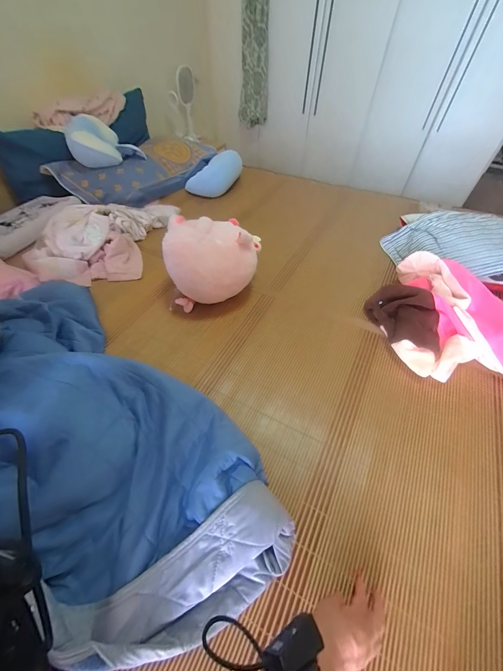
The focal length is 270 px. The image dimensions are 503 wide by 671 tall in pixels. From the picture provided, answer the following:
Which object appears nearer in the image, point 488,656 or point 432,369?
point 488,656

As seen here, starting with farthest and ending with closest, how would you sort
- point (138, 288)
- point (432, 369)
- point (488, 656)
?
point (138, 288), point (432, 369), point (488, 656)

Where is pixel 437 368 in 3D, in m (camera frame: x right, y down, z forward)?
(0.434, 0.077, 0.631)

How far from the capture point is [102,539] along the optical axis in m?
0.448

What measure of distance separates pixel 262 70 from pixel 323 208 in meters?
1.418

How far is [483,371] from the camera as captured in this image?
2.205 ft

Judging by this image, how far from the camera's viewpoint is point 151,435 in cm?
52.3

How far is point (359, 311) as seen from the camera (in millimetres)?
778

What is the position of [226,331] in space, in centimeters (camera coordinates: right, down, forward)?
(-7.2, -1.4, 75.1)

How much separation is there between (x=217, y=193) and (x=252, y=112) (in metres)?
1.228

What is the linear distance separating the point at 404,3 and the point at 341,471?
2602mm

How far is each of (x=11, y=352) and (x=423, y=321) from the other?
1023 mm

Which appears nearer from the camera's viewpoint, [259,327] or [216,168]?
[259,327]

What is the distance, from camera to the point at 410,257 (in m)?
0.813

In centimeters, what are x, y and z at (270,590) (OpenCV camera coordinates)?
(2.9, 40.6, 43.4)

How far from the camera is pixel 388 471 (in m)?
0.539

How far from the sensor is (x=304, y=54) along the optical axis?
1714 mm

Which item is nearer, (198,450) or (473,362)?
(198,450)

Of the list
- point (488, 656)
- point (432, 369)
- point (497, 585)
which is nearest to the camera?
point (488, 656)

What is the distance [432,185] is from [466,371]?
6.109 feet

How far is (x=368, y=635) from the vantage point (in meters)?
0.365

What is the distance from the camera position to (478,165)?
1.722 m

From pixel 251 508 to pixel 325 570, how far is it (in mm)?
158
